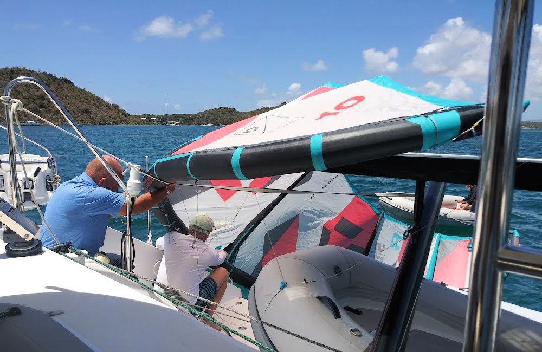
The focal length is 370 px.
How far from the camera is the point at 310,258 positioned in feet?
9.45

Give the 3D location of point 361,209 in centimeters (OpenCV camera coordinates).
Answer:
(103, 38, 420)

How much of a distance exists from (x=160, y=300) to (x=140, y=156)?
731 inches

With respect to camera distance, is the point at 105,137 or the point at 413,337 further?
the point at 105,137

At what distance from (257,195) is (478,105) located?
2677 millimetres

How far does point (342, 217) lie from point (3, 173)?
512cm

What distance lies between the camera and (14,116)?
213 cm

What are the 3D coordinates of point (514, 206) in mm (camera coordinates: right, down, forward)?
(5719, 719, 8695)

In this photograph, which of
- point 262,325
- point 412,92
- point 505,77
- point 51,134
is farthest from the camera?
point 51,134

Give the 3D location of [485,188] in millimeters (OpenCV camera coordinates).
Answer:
(288, 17, 497)

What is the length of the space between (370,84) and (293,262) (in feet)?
4.55

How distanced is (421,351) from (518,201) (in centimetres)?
851

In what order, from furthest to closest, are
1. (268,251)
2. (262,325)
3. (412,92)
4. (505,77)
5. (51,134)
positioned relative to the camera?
(51,134) → (268,251) → (262,325) → (412,92) → (505,77)

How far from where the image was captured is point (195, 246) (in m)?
2.83

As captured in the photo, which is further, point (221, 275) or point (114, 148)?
point (114, 148)

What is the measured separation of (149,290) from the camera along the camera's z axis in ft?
5.62

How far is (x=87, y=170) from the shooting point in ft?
9.02

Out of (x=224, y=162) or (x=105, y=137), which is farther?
(x=105, y=137)

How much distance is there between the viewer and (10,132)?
2143 millimetres

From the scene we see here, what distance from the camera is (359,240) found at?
13.3 feet

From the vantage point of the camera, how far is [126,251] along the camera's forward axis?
243cm

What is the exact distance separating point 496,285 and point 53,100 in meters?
2.31

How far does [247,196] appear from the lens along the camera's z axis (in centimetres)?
393
